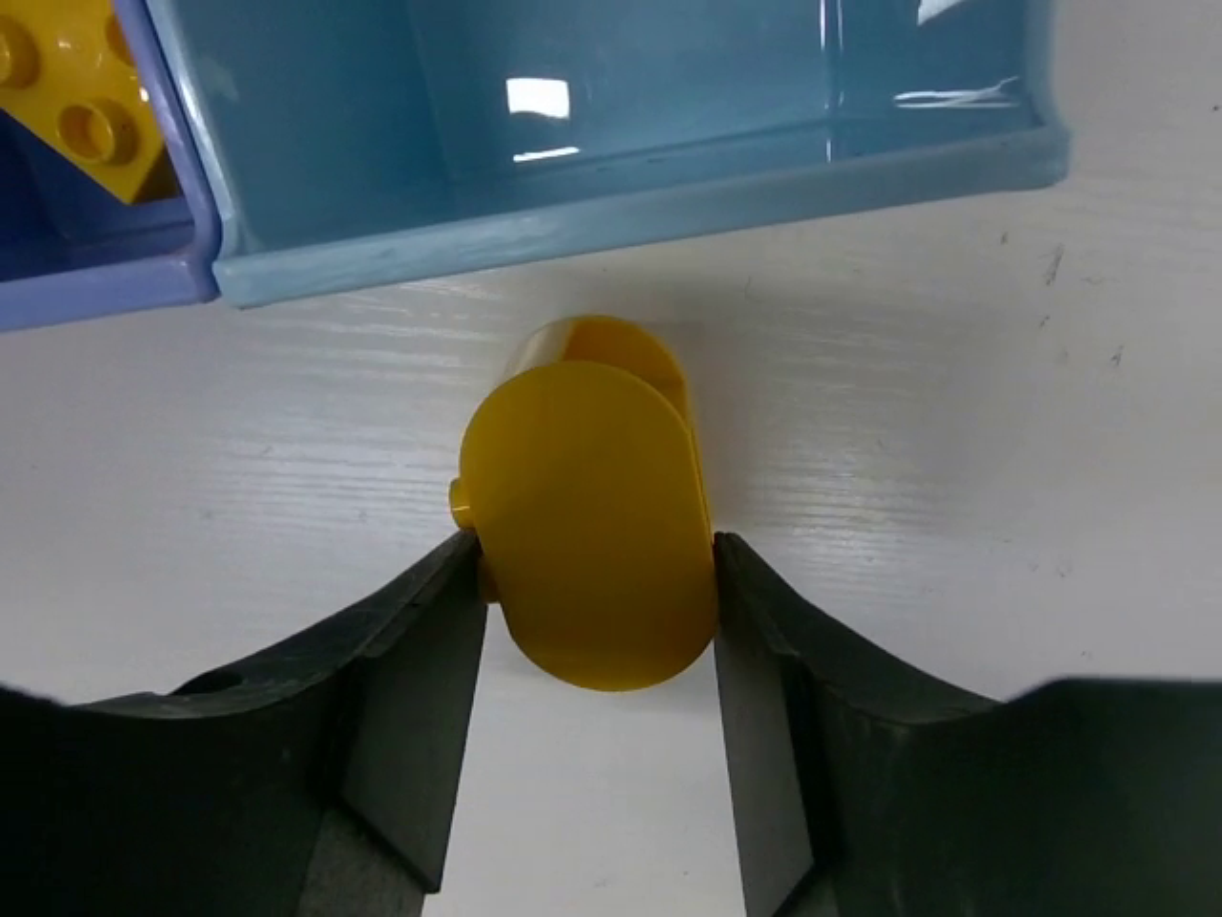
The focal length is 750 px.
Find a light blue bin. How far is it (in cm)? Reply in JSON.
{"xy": [384, 142], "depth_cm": 10.0}
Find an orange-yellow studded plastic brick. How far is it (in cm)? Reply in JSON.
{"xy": [69, 85], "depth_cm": 10.6}
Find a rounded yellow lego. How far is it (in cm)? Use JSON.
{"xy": [579, 488], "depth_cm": 12.1}
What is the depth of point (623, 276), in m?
0.137
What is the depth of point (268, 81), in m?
0.070
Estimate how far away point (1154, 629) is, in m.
0.163
